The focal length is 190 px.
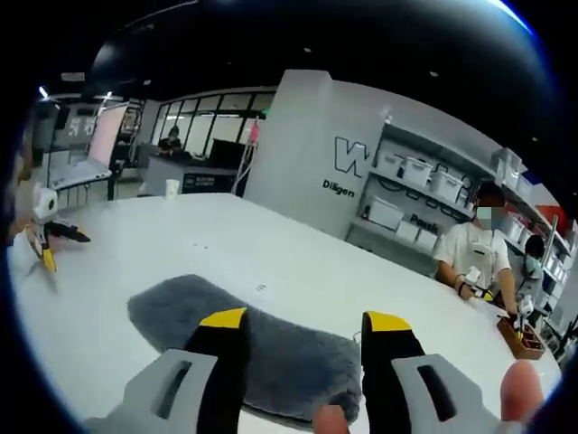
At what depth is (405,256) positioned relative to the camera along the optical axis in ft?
7.450

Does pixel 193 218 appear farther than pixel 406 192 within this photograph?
No

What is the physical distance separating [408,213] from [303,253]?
2.202 meters

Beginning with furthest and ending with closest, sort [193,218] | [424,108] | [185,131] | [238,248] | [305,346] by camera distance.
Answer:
[185,131]
[424,108]
[193,218]
[238,248]
[305,346]

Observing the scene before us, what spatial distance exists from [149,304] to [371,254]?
88.7 centimetres

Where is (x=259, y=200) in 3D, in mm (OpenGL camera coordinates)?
(-615, 418, -2956)

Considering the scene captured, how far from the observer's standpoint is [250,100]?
11.284 feet

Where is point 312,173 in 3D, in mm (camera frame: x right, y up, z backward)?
(195, 781, -2708)

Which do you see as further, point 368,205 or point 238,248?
point 368,205

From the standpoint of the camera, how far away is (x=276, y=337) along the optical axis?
25.4 centimetres

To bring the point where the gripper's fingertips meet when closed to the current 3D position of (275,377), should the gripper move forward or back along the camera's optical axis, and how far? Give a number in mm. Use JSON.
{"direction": "forward", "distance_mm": 57}

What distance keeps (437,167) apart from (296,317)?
2.680 meters

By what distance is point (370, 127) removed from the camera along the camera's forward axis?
228.9 cm

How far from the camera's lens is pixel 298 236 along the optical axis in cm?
82.7

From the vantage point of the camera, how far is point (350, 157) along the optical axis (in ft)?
8.134

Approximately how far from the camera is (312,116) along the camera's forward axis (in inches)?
96.24

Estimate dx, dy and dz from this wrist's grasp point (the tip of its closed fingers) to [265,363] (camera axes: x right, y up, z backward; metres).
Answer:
(-0.054, -0.125, -0.075)

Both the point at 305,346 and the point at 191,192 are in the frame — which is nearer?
the point at 305,346

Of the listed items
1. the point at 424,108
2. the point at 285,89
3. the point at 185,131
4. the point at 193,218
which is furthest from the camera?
the point at 185,131

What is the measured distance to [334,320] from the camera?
0.375m

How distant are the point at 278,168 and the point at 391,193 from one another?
1.664 metres

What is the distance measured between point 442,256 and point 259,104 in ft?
13.381

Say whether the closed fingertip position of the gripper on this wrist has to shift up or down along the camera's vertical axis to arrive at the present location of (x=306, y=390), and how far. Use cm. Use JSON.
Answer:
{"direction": "down", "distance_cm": 14.5}

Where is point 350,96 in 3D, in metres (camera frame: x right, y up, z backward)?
(0.775, 1.940, -2.289)

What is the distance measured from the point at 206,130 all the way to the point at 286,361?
16.970 ft

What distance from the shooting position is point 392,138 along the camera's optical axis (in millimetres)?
2130

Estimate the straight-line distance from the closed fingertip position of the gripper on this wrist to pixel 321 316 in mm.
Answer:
293
